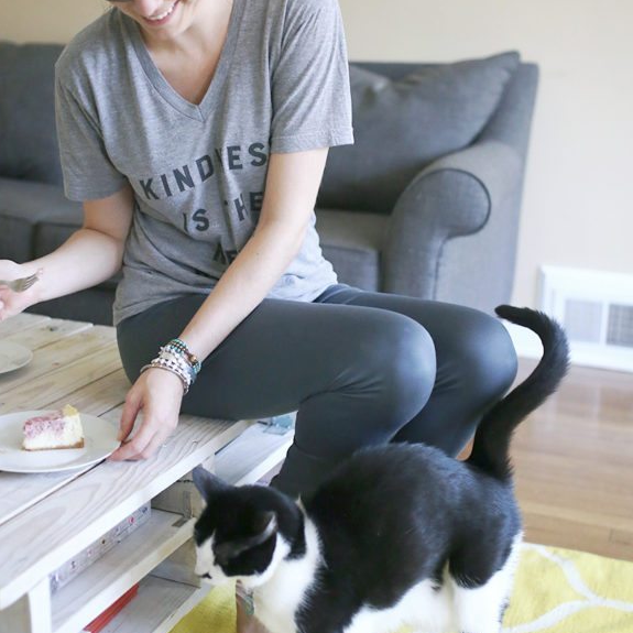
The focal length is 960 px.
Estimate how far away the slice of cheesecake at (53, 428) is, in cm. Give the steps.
Edges: (23, 429), (83, 429)
True size ~ 7.3 cm
Size in the image = 83 - 23 = 60 px
Depth = focal length * true size / size in the image = 960 * 7.3 / 60 = 116.8 cm
